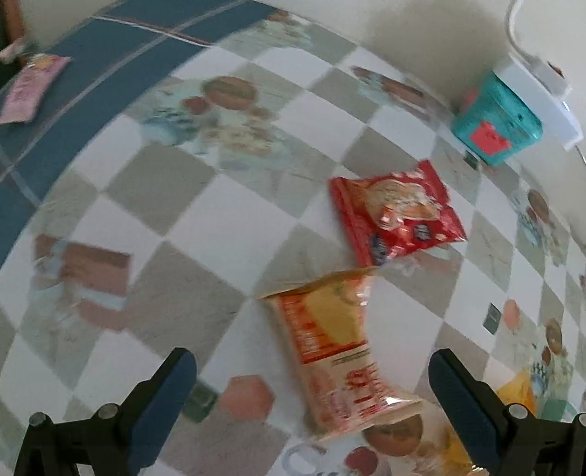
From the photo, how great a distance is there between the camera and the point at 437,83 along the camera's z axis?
0.960 feet

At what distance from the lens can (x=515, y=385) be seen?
178 millimetres

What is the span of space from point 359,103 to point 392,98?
0.048 meters

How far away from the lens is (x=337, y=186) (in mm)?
202

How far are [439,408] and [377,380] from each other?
0.092 metres

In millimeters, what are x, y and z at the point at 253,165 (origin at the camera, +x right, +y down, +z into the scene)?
(-29, -53, 203)

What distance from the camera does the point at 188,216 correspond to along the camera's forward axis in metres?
0.180

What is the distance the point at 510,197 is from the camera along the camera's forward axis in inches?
10.43

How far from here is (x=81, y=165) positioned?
17.6 centimetres

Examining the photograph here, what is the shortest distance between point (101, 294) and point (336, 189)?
0.175 m

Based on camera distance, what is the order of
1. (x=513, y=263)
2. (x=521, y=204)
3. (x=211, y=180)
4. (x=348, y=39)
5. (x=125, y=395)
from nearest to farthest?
1. (x=125, y=395)
2. (x=211, y=180)
3. (x=513, y=263)
4. (x=521, y=204)
5. (x=348, y=39)

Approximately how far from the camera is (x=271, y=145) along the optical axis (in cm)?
21.3

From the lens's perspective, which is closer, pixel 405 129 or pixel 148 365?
pixel 148 365

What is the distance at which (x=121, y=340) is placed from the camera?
0.144 meters

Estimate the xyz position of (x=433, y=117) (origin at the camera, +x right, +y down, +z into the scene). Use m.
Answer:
(0.154, -0.141, 0.276)

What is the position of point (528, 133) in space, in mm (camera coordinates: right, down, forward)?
(233, -116, 201)

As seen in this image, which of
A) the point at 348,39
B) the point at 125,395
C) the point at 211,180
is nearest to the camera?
the point at 125,395

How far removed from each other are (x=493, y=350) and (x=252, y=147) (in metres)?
0.264

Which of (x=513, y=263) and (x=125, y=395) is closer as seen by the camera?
(x=125, y=395)

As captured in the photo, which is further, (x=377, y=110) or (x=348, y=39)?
(x=348, y=39)

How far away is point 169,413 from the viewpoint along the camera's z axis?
75 mm

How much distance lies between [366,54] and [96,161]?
31.0 cm

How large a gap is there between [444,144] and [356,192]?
0.500 ft
